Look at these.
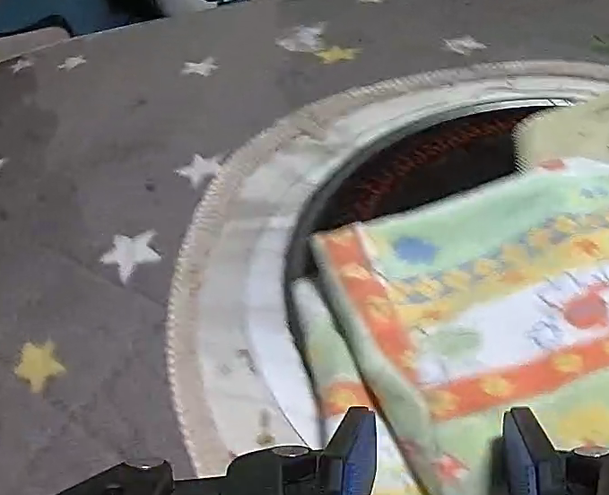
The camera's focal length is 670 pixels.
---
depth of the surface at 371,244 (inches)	8.7
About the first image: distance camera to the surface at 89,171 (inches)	12.3
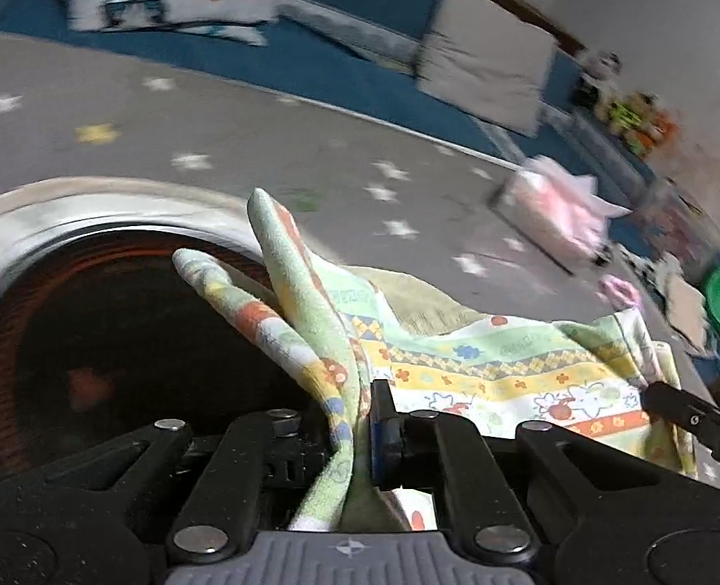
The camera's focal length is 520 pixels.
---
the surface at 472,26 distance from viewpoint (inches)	68.0
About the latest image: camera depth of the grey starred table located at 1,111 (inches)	11.5
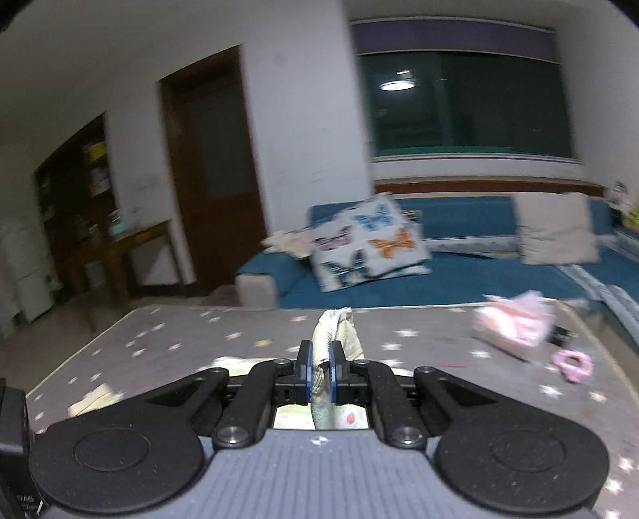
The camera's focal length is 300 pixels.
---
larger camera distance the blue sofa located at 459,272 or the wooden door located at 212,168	wooden door
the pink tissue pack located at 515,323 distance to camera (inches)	15.4
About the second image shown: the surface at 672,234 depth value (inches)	66.7
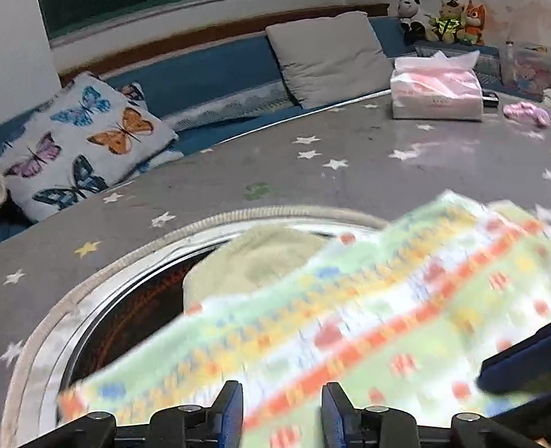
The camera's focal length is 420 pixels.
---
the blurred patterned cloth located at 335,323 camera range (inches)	7.9
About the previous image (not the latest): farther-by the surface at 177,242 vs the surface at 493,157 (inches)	18.4
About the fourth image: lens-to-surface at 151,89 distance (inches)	65.8
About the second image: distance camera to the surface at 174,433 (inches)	3.6
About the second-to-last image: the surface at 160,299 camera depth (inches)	107.4
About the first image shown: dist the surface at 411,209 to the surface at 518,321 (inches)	3.4
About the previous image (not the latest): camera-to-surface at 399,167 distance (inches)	86.9
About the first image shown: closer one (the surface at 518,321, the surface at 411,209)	surface at 518,321
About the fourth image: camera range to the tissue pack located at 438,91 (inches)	19.1
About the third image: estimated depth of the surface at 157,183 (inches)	89.8
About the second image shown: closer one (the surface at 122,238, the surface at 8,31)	surface at 122,238
